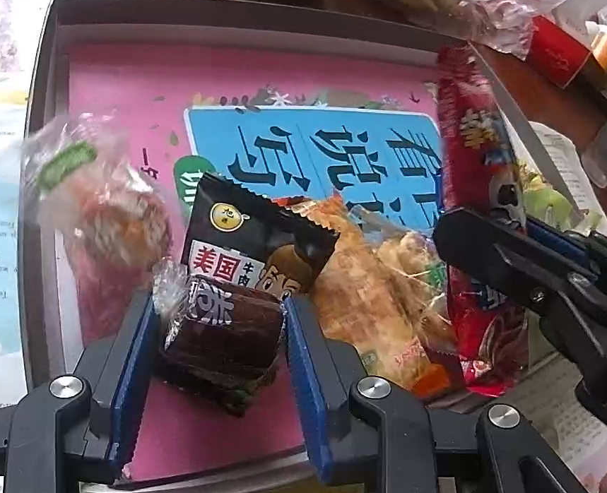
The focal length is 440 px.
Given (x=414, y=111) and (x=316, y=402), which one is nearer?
(x=316, y=402)

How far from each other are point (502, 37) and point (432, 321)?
0.376 m

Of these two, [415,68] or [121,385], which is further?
[415,68]

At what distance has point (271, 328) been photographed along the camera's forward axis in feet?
0.375

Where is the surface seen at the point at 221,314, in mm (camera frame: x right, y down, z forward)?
(-20, 17, 108)

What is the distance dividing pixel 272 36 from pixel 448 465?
0.796 feet

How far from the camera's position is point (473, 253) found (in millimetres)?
130

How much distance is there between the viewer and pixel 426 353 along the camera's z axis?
0.160 m

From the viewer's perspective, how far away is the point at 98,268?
0.133 meters

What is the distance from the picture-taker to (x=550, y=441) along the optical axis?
210mm

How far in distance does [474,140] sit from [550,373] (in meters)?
0.182

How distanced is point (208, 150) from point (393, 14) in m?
0.276

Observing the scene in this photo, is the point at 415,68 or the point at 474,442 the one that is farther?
the point at 415,68

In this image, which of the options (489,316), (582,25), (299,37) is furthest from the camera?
(582,25)

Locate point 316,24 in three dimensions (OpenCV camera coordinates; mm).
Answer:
(12, -137, 249)

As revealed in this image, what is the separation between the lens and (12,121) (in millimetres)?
170

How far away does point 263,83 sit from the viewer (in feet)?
0.762

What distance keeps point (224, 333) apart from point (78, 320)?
0.067m

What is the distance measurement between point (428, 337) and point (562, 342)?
0.060m

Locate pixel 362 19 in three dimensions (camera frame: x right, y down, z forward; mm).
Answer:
(44, -147, 259)

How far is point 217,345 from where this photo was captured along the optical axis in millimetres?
107

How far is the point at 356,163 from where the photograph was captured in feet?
0.755

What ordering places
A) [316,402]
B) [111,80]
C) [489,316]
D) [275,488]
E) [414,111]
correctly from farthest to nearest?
[414,111]
[111,80]
[489,316]
[275,488]
[316,402]
